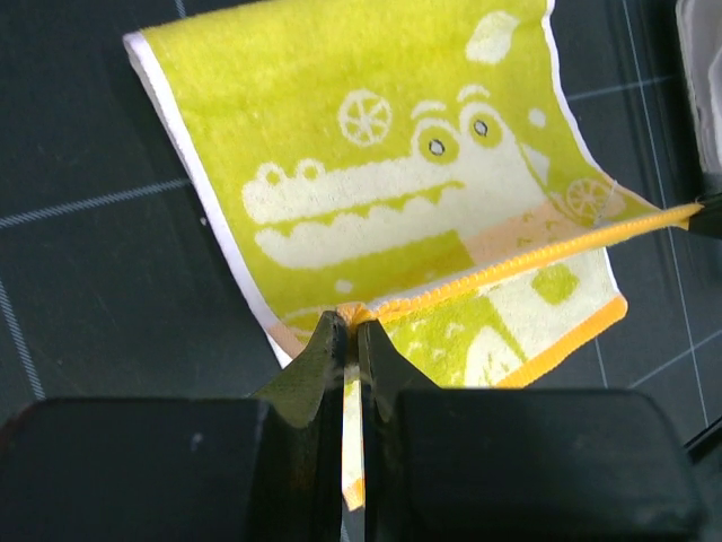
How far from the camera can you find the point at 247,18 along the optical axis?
0.20 m

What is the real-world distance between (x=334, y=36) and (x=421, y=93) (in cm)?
5.9

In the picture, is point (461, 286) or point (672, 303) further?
point (672, 303)

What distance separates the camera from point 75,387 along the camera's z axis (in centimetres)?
18.9

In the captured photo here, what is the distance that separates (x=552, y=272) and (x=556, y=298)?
18 mm

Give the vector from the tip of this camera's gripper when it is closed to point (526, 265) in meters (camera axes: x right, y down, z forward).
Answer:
(0.071, -0.021, 0.033)

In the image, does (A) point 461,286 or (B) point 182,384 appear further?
(B) point 182,384

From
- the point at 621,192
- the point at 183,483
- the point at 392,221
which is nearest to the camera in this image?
the point at 183,483

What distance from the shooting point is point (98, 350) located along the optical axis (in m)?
0.19

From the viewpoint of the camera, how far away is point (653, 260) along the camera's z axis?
34.2 centimetres

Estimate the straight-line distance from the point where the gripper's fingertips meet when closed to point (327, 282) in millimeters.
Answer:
76

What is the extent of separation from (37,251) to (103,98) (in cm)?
7.2

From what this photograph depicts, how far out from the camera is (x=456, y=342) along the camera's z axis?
0.26 m

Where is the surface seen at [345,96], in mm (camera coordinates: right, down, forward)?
(-9, -93, 233)

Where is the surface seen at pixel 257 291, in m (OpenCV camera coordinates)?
(-0.050, 0.009, 0.211)

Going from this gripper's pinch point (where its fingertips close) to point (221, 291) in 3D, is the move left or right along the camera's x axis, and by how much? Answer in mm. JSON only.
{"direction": "left", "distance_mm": 64}

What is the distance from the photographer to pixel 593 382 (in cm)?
31.4

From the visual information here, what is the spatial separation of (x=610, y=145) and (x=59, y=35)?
34.1 cm

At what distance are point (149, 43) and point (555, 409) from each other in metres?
0.21

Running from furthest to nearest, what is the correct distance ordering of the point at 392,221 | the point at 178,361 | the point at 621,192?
1. the point at 621,192
2. the point at 392,221
3. the point at 178,361

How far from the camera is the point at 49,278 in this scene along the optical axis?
18.5 centimetres

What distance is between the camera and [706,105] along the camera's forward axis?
1.085ft

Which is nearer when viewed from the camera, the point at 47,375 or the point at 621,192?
the point at 47,375

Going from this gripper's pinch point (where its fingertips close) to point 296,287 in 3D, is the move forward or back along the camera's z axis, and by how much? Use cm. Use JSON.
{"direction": "forward", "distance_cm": 6.8}

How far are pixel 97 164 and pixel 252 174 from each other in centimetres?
6.7

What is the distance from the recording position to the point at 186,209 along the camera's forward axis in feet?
0.68

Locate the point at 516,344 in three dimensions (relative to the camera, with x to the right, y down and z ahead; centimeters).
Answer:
(9.7, 4.5, 27.9)
